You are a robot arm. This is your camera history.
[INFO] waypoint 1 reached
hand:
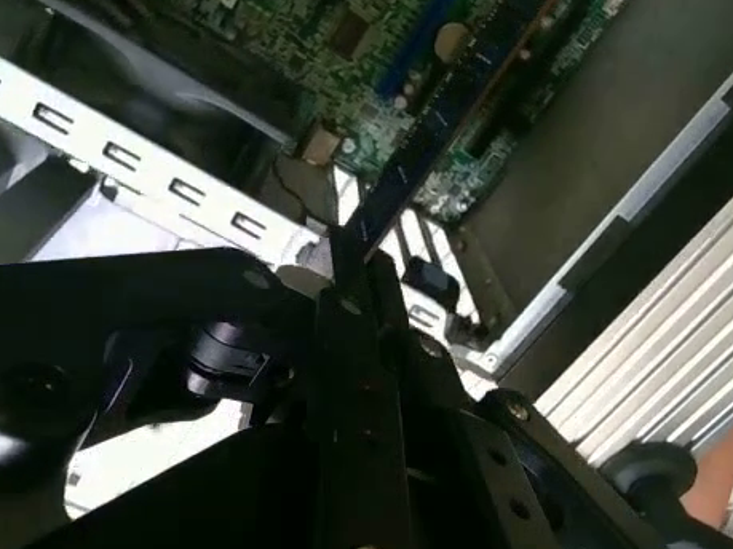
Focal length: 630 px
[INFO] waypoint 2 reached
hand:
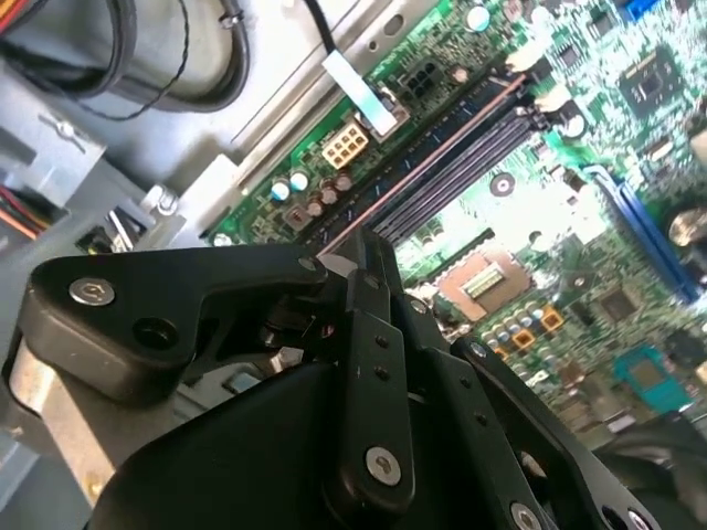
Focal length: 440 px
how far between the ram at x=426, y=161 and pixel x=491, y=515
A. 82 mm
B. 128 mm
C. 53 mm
B.
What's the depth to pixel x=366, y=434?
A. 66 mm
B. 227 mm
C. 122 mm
A.
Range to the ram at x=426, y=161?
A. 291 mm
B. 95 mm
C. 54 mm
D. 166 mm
D.
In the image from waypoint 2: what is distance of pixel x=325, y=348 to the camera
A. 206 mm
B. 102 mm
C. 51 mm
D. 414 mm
B.
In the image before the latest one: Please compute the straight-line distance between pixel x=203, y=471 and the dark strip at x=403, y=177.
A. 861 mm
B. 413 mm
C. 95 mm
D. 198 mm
C.
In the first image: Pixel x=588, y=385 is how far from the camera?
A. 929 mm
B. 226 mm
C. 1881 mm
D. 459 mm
D.
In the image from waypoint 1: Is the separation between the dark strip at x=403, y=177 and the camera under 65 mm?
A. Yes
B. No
B.
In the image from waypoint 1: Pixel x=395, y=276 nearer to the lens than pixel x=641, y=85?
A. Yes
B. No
A.
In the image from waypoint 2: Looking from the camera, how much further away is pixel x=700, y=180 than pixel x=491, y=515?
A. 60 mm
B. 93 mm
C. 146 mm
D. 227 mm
C.
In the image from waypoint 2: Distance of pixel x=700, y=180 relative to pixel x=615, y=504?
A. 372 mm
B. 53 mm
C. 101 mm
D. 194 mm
D.
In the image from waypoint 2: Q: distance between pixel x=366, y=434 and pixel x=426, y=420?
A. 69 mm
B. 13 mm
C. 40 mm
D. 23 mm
D.
